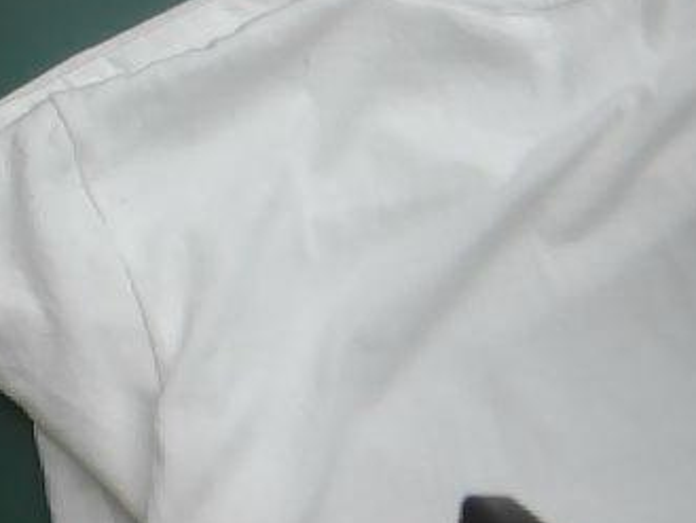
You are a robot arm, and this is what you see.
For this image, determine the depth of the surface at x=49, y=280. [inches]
The picture puts the surface at x=49, y=280 at a depth of 14.1 inches.

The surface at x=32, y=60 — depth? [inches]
The distance from the camera to the surface at x=32, y=60 is 16.2 inches.

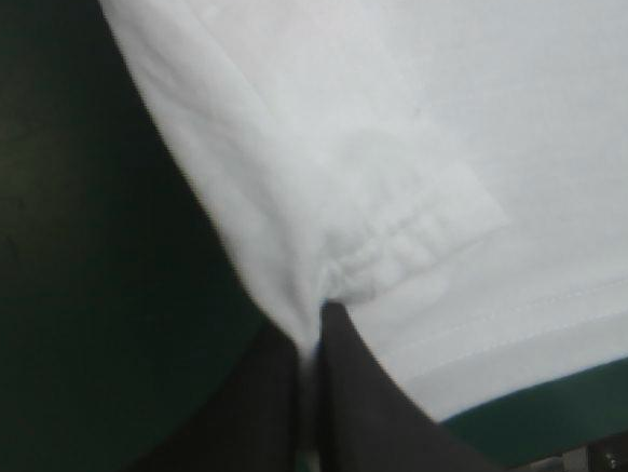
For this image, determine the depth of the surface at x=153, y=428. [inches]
The picture puts the surface at x=153, y=428 at a depth of 8.2 inches.

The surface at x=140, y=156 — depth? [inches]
The distance from the camera to the surface at x=140, y=156 is 6.6 inches.

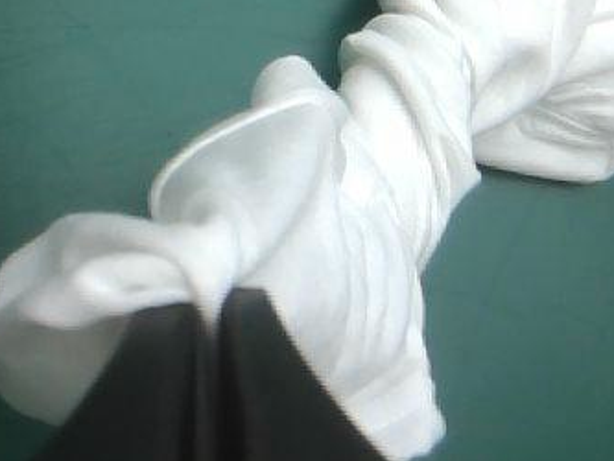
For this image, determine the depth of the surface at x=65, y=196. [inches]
The picture puts the surface at x=65, y=196 at a depth of 13.8 inches.

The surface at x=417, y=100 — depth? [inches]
The distance from the camera to the surface at x=417, y=100 is 12.6 inches.

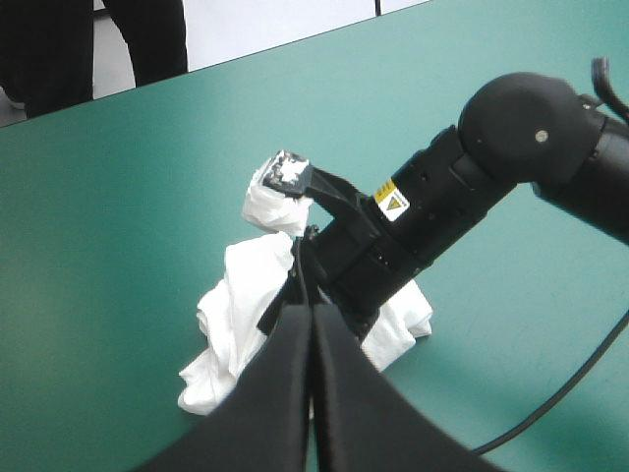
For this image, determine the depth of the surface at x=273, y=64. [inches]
The picture puts the surface at x=273, y=64 at a depth of 26.3 inches.

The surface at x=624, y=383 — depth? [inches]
The distance from the camera to the surface at x=624, y=383 is 18.1 inches.

